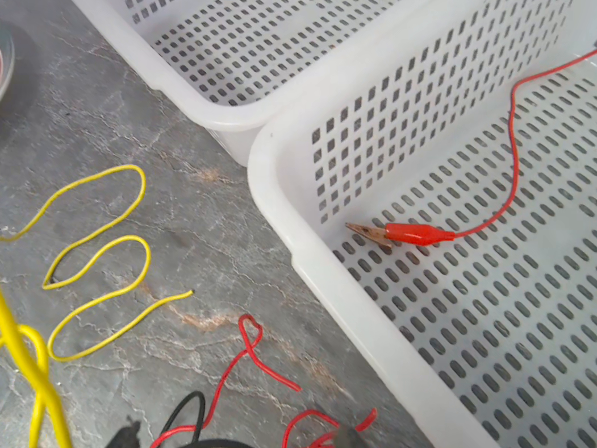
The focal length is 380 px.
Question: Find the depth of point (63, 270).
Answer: Around 268 millimeters.

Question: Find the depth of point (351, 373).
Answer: Around 251 millimeters.

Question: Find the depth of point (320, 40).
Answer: Around 363 millimeters.

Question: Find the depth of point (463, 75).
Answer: Around 284 millimeters.

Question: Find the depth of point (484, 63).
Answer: Around 293 millimeters.

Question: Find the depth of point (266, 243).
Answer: Around 285 millimeters.

